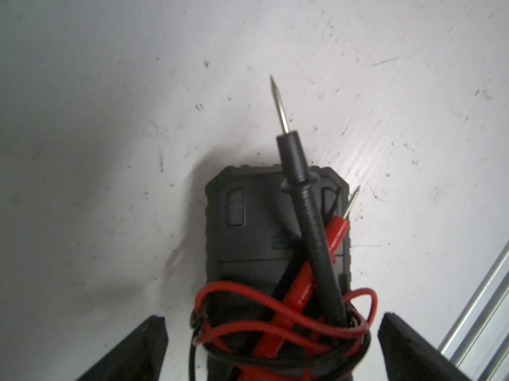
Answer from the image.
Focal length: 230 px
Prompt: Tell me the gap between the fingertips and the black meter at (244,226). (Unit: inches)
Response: 1.6 in.

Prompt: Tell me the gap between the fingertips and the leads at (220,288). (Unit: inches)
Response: 1.1 in.

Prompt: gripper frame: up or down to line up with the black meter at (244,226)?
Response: Up.

